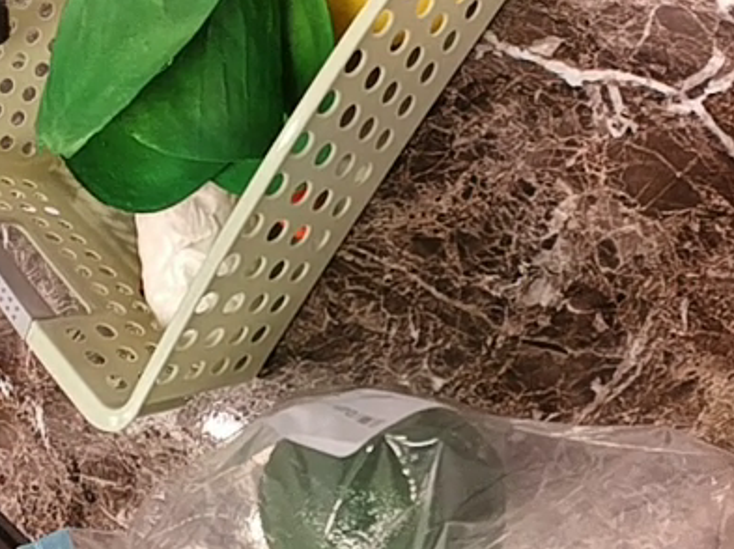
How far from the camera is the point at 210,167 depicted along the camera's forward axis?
8.59 inches

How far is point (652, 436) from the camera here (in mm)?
204

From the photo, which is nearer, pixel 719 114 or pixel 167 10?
pixel 167 10

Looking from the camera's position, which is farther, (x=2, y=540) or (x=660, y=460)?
(x=2, y=540)

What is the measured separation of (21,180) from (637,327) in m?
0.311

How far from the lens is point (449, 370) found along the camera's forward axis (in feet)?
0.782

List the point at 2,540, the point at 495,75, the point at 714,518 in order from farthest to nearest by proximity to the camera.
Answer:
the point at 2,540 > the point at 495,75 > the point at 714,518

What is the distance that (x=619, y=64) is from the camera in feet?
0.720

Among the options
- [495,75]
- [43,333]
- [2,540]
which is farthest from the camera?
[2,540]

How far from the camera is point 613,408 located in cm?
21.2

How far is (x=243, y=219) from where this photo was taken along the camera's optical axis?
0.182m

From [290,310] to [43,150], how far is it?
191 millimetres

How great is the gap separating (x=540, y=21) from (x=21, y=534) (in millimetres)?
405

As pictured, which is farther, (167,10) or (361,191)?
(361,191)

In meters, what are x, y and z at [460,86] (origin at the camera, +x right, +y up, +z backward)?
(0.037, 0.075, -0.246)

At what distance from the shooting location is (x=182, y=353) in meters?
0.198

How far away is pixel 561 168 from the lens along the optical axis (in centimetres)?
22.6

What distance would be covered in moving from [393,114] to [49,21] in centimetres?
20.2

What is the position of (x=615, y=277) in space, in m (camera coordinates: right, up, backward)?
(0.088, 0.000, -0.215)

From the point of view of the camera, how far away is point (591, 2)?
22.5 cm

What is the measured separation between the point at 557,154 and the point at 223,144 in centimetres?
12.0

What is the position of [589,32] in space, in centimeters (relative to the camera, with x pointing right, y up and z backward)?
(8.4, 9.4, -22.5)

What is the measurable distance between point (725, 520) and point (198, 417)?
228 millimetres
